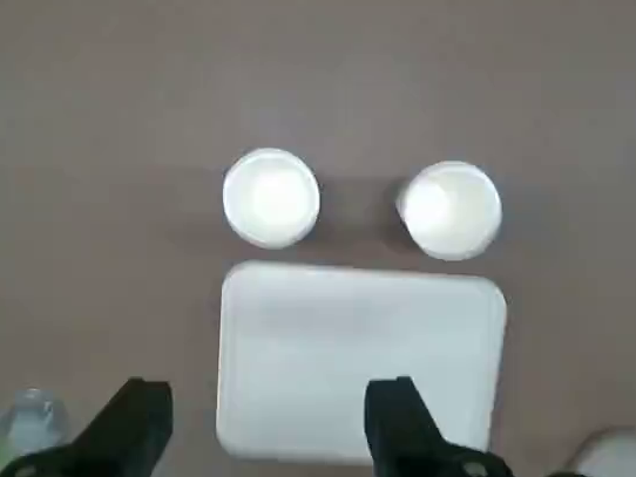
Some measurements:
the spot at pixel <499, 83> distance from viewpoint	47.4 centimetres
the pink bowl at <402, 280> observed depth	pink bowl not visible
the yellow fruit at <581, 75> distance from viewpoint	can't see any yellow fruit
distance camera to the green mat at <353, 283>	can't see any green mat
